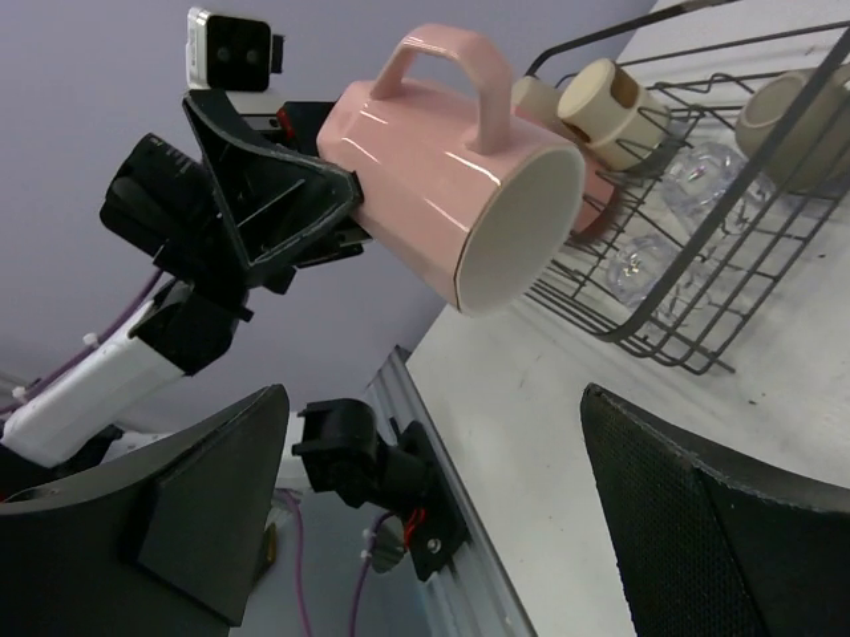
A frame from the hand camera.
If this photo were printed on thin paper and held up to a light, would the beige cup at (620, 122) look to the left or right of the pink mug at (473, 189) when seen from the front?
right
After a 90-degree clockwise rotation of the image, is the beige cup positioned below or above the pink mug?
below
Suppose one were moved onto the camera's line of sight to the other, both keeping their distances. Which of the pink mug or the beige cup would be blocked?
the beige cup
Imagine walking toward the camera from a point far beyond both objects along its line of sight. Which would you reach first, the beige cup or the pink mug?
the beige cup
